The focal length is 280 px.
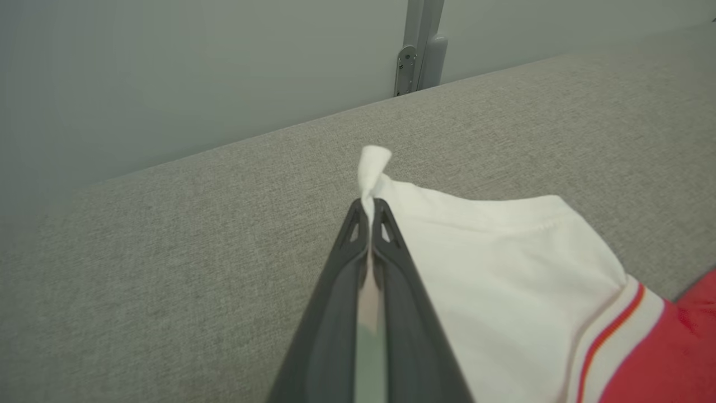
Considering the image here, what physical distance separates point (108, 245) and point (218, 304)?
8.2 cm

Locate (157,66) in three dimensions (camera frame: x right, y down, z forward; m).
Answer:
(-0.273, -0.171, 0.361)

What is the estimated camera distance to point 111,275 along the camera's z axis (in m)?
0.138

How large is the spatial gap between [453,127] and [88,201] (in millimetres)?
255

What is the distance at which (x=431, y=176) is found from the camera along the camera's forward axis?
0.549 ft

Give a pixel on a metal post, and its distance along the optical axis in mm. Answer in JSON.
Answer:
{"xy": [419, 50], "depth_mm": 497}

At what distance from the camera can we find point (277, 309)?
12.5 centimetres

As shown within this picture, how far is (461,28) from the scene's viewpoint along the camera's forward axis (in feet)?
1.626

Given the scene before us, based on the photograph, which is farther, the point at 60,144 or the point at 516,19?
the point at 516,19

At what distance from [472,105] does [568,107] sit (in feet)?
0.238

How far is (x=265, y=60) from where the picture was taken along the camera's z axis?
0.407m

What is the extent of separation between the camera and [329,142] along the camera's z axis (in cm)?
19.5

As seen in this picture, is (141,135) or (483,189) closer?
(483,189)

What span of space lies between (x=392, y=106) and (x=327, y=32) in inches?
10.28

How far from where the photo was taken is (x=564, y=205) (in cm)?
15.0

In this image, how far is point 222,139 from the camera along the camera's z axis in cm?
48.4

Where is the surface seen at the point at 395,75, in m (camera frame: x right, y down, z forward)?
(0.073, -0.223, 0.519)

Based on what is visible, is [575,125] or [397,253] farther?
[575,125]
